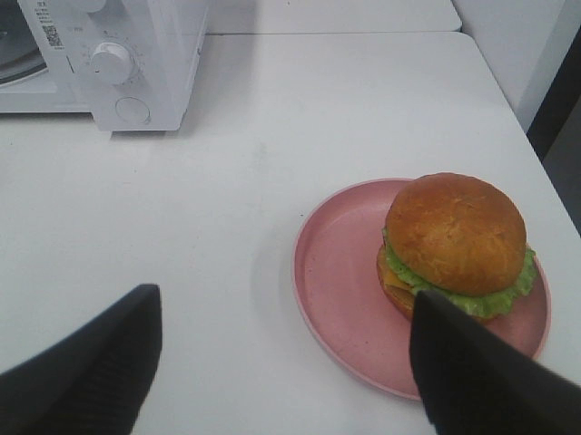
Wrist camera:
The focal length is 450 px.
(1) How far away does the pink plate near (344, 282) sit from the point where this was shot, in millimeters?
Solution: Estimated at 394 millimeters.
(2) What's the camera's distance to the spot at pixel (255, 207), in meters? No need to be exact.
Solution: Approximately 0.46 meters.
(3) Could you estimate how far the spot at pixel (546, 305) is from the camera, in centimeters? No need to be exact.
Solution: That's 35 centimeters.
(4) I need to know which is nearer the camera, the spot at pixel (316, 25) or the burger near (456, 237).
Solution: The burger near (456, 237) is nearer.
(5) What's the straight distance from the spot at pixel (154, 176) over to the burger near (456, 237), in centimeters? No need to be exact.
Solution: The distance is about 32 centimeters.
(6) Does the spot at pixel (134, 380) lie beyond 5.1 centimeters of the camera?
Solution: yes
